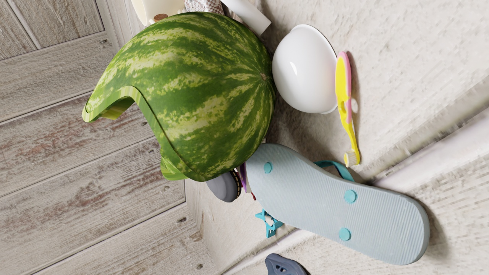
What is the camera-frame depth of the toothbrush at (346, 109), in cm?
37.6
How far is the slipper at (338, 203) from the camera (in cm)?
44.1
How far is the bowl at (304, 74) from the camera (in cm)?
41.4
